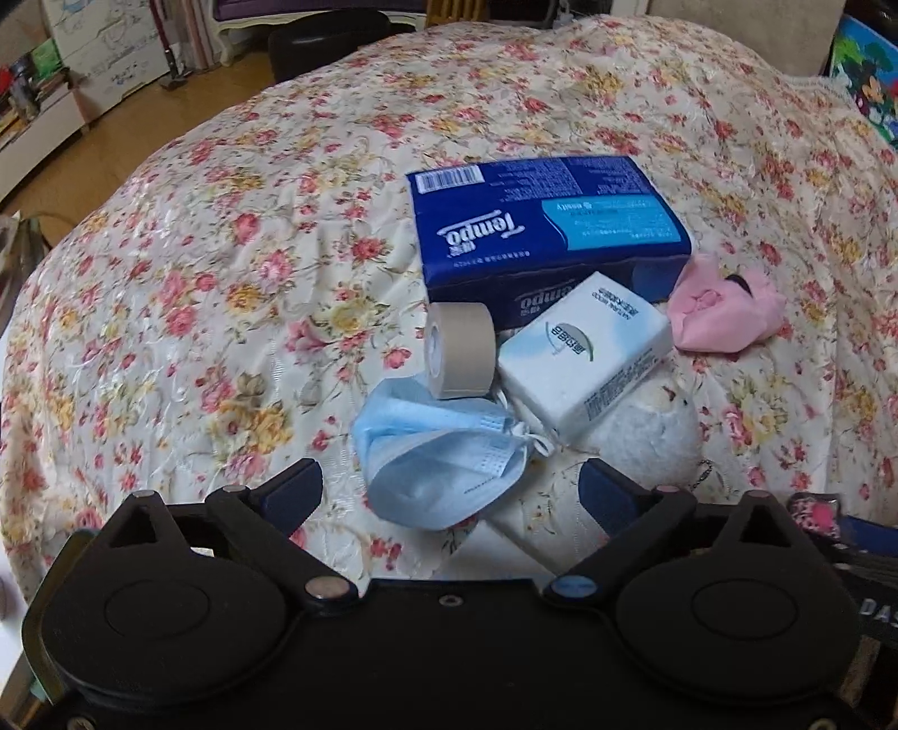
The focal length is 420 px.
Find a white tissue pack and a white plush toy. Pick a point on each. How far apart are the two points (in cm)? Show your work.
White tissue pack: at (584, 360), depth ≈ 17.2 cm
White plush toy: at (646, 432), depth ≈ 16.4 cm
Offset across the image ≈ 4.1 cm
Depth offset = 17.2 − 16.4 = 0.8 cm
Straight-line distance = √(offset across the image² + depth offset²) = √(4.1² + 0.8²) = 4.2 cm
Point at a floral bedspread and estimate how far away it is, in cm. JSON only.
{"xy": [224, 280], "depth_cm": 25.5}
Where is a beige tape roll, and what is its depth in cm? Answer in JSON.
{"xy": [457, 352], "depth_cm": 18.7}
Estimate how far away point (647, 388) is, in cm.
17.1
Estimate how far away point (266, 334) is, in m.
0.235
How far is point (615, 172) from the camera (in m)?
0.226
